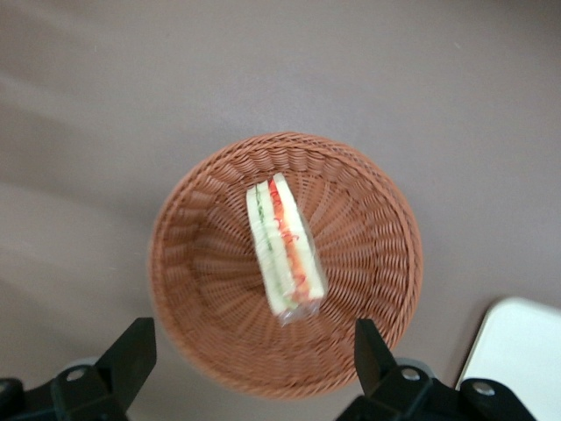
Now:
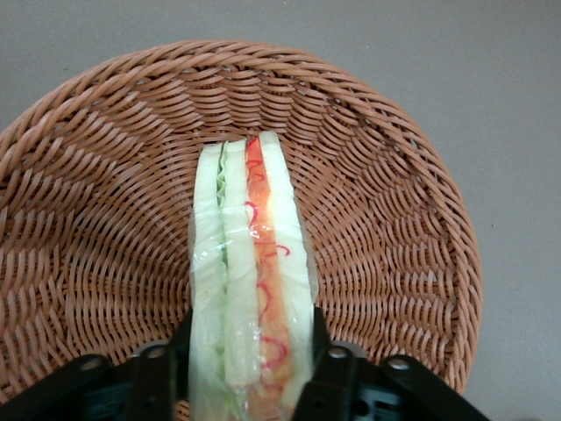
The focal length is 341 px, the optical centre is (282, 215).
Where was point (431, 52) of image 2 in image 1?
[365, 89]
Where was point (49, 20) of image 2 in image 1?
[151, 144]
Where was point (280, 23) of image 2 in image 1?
[270, 103]
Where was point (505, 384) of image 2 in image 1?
[467, 278]
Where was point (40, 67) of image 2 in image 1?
[153, 170]
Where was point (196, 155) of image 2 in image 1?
[245, 195]
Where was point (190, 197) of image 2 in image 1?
[248, 217]
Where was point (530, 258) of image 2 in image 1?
[465, 196]
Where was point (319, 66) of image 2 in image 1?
[297, 136]
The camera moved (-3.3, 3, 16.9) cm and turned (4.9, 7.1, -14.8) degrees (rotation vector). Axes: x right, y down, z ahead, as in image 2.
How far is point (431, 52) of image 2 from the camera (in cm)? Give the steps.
In image 1: (365, 89)
Lens distortion: small
Without the rotation = (365, 89) rotated by (-4.9, -7.1, 14.8) degrees = (344, 142)
Disparity in y = 142 - 52 = 90 px
Pixels from centre = 142 - 215 = -73 px
Depth = (focal length * move down - pixels from centre * move ahead) / disparity = (341 * 3 - (-73) * 16.9) / 90 = (1023 - (-1233.7)) / 90 = 2256.7 / 90 = 25.1 cm
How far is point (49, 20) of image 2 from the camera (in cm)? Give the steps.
In image 1: (151, 144)
Lens distortion: small
Without the rotation = (151, 144) rotated by (-4.9, -7.1, 14.8) degrees = (123, 133)
Disparity in y = 133 - 20 = 113 px
Pixels from centre = 133 - 215 = -82 px
Depth = (focal length * move down - pixels from centre * move ahead) / disparity = (341 * 3 - (-82) * 16.9) / 113 = (1023 - (-1385.8)) / 113 = 2408.8 / 113 = 21.3 cm
